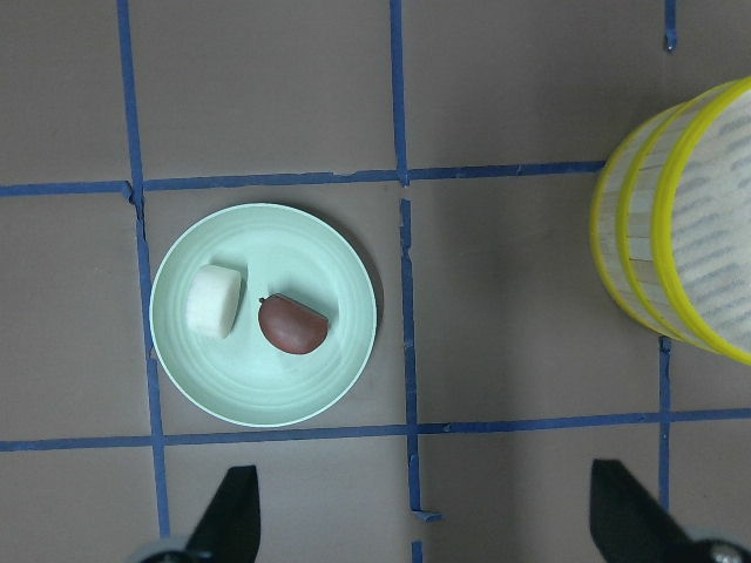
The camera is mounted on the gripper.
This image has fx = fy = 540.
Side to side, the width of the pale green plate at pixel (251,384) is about 200 millimeters.
